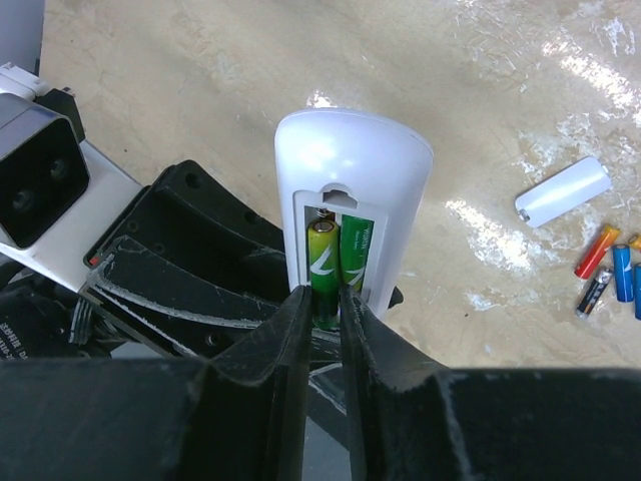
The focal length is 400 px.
**Question:** Current distance from fingertips to the green battery @ (324, 229)? (in centimetres)
**Answer:** Approximately 3.1cm

